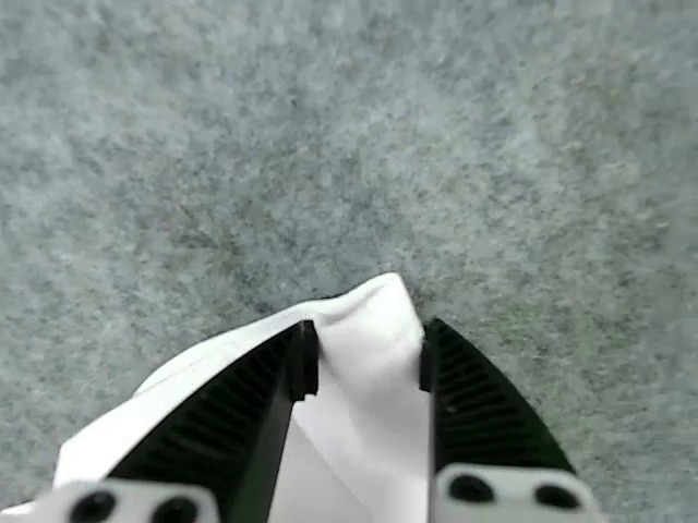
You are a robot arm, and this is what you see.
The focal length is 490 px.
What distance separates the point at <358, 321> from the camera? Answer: 12.2 centimetres
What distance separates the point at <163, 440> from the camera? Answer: 8.9 centimetres
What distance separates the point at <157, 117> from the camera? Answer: 10.5 centimetres
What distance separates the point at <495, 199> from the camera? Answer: 11.1 centimetres
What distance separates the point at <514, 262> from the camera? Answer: 11.9 centimetres
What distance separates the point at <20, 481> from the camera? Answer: 17.5 centimetres
